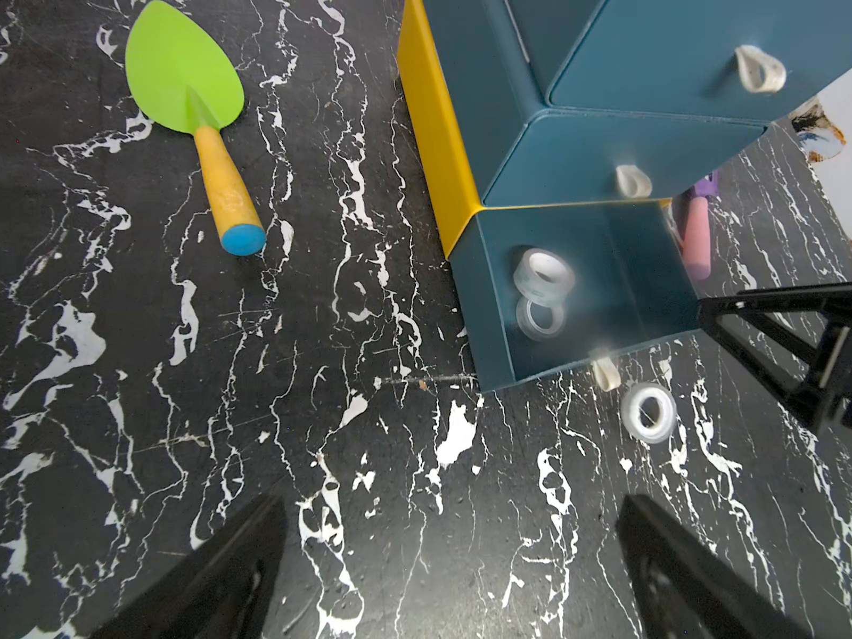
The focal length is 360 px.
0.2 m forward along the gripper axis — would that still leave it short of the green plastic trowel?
Yes.
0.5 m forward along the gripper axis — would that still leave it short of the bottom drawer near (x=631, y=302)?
No.
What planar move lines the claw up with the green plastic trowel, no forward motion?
Left 0.207 m; up 0.116 m.
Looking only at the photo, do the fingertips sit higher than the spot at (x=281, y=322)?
No.
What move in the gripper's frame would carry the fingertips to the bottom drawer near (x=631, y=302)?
Right 0.169 m; down 0.059 m; forward 0.246 m.
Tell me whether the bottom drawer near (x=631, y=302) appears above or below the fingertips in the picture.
Above.
